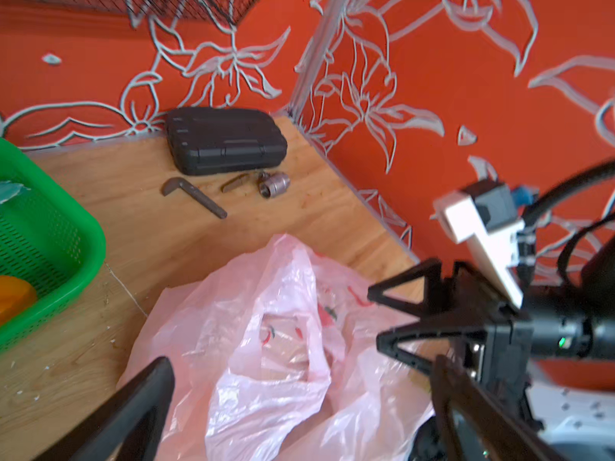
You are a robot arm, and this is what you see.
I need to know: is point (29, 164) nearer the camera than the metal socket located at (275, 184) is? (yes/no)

yes

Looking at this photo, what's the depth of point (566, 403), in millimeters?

354 mm.

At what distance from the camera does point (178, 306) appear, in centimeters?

Estimated at 29.8 cm.

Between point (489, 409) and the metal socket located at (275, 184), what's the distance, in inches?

Somewhere around 20.2 in.

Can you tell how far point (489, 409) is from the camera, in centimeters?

Point (489, 409) sits about 7.2 cm away.

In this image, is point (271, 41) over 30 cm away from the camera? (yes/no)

yes

